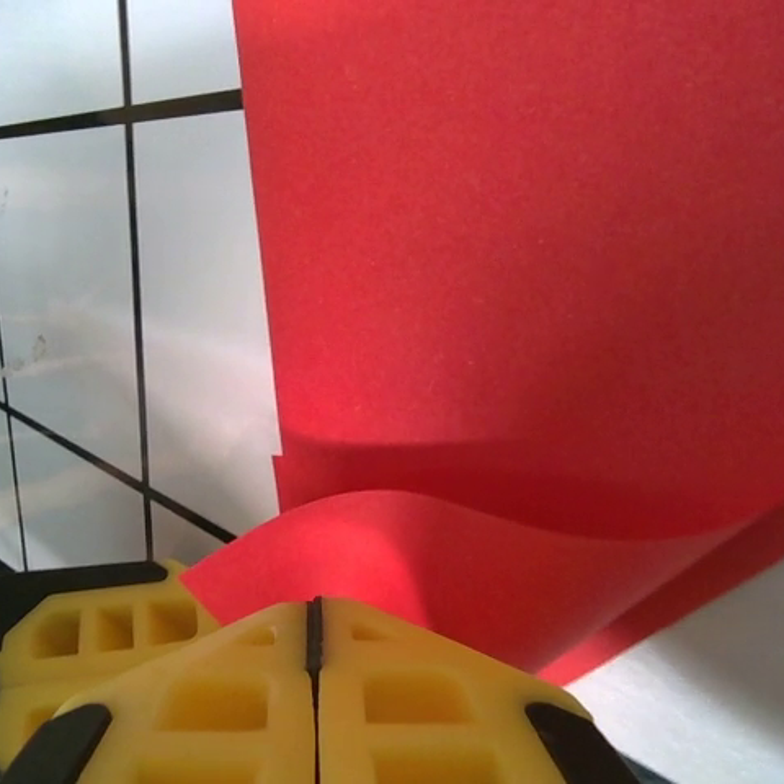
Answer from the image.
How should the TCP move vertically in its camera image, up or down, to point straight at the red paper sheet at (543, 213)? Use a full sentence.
In my own camera frame, to point at the red paper sheet at (543, 213) I have to go up.

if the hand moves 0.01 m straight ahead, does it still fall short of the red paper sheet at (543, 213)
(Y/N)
Y

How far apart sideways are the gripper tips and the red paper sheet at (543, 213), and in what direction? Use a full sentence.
The left-right offset of the red paper sheet at (543, 213) with respect to the end effector is 0.031 m right.

